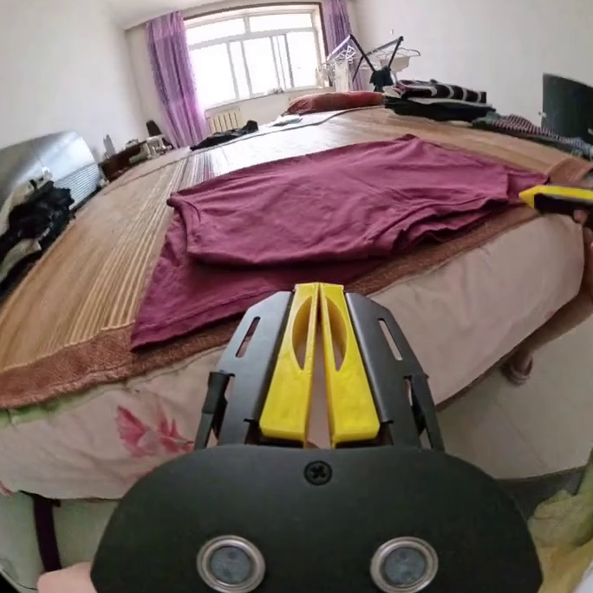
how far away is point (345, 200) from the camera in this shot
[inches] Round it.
About 20 inches.

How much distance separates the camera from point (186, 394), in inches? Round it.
About 10 inches.

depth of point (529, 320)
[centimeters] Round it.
About 35 centimeters.

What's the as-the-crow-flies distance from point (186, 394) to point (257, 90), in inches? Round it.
About 261 inches.

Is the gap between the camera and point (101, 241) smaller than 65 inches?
Yes.

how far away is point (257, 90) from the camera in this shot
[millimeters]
About 4562 millimeters.

